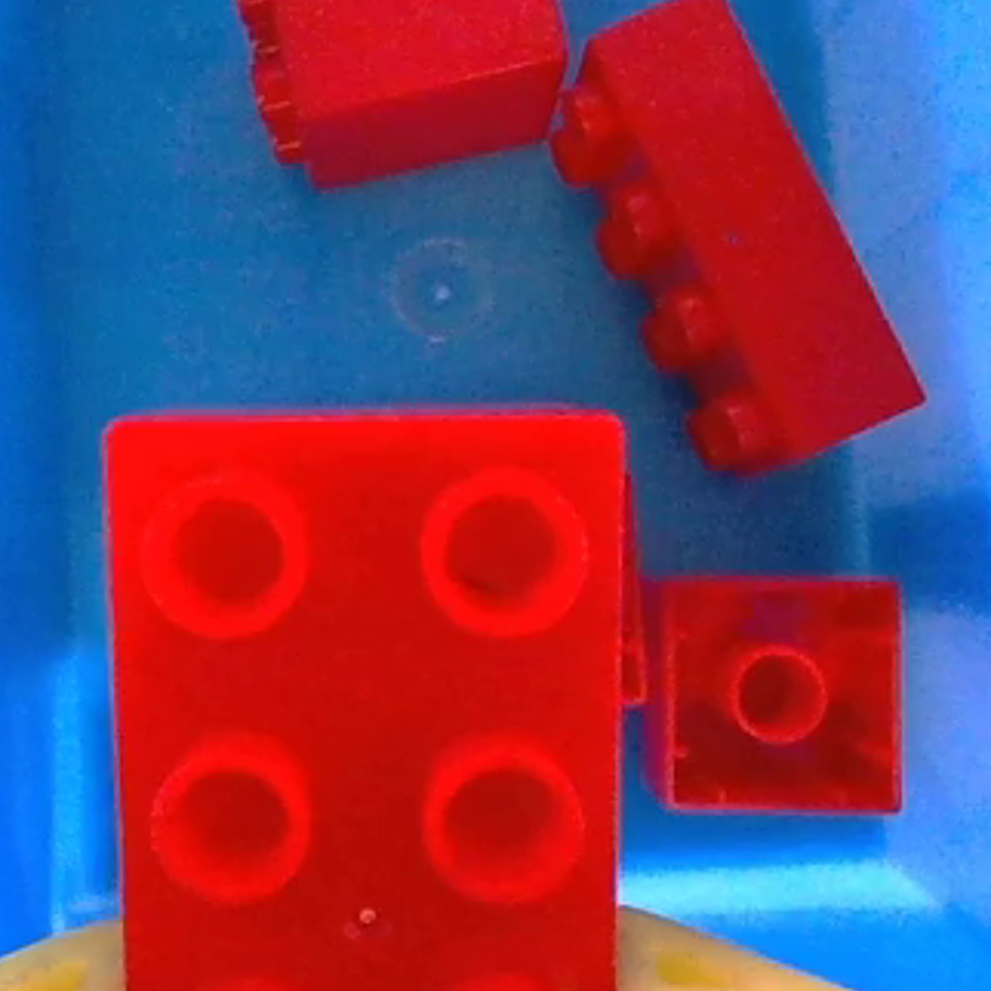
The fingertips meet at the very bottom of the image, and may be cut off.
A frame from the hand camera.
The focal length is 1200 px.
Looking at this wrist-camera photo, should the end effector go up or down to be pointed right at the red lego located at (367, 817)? Up
